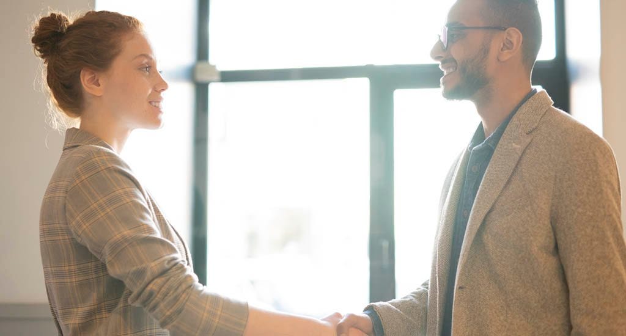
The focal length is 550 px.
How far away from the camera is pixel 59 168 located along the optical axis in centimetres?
128

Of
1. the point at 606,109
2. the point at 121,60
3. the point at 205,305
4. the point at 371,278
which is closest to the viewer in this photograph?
the point at 205,305

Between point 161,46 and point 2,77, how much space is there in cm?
71

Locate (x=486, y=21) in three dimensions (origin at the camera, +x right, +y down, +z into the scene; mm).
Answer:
(485, -410, 1538)

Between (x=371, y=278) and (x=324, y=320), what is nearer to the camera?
(x=324, y=320)

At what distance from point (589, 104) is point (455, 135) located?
0.67 m

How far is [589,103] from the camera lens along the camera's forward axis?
2383 millimetres

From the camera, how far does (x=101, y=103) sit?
1.44 m

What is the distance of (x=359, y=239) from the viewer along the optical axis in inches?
117

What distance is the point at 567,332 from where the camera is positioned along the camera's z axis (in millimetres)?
1217

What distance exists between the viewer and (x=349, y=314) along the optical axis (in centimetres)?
166

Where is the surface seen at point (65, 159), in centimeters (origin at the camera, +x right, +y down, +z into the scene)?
(-58, -2, 130)

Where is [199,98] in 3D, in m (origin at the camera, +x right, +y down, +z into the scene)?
(-0.65, -0.40, 3.17)

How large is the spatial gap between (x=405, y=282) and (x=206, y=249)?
1.12 m

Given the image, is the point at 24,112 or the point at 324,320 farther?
the point at 24,112

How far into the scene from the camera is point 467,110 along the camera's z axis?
2.89 metres

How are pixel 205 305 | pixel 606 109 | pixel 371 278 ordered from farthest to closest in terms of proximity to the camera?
pixel 371 278
pixel 606 109
pixel 205 305

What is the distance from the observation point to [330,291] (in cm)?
300

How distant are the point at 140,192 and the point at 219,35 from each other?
6.90 feet

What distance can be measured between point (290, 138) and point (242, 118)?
0.30m

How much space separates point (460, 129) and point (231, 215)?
1341 millimetres

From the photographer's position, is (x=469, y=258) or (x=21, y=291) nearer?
(x=469, y=258)

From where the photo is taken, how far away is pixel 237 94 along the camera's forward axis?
313 cm
